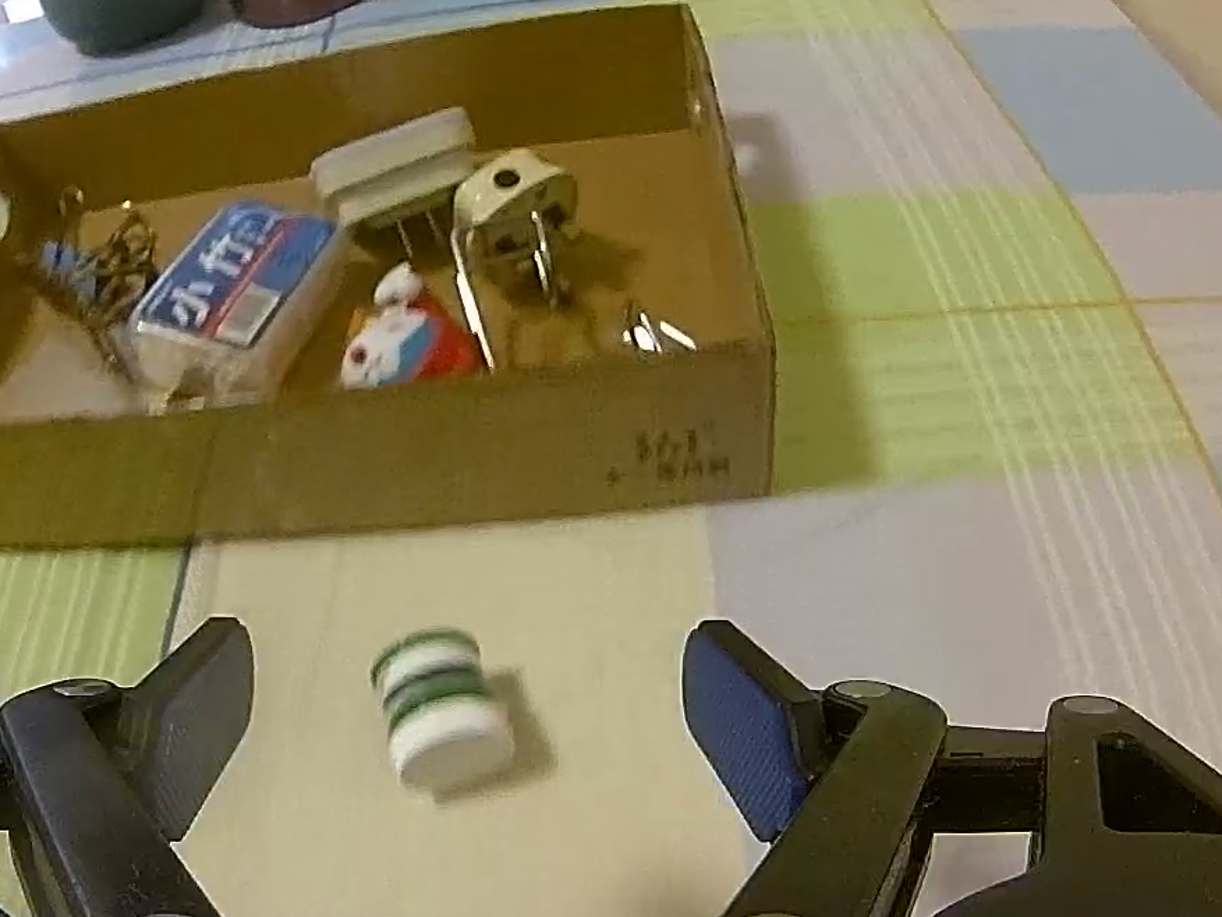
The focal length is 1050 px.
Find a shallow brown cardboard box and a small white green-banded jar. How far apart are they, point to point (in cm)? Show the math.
Shallow brown cardboard box: pixel (583, 422), depth ~ 29.2 cm
Small white green-banded jar: pixel (443, 718), depth ~ 25.3 cm
Offset in the image plane ~ 8.2 cm
Depth offset = 29.2 - 25.3 = 3.9 cm
Distance = sqrt(offset in the image plane**2 + depth offset**2) = sqrt(8.2**2 + 3.9**2) = 9.1 cm
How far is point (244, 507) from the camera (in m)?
0.328
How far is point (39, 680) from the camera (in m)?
0.319
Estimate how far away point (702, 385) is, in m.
0.281
